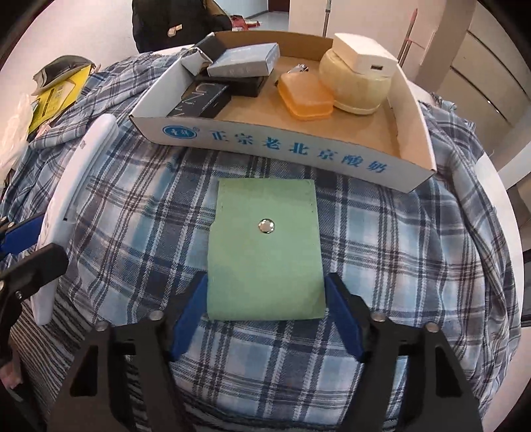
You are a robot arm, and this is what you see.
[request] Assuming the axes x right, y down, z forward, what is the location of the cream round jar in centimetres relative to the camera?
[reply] (8.2, -11.8, 13.5)
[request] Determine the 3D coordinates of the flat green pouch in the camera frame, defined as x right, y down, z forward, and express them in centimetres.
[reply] (0.1, 1.9, 12.6)
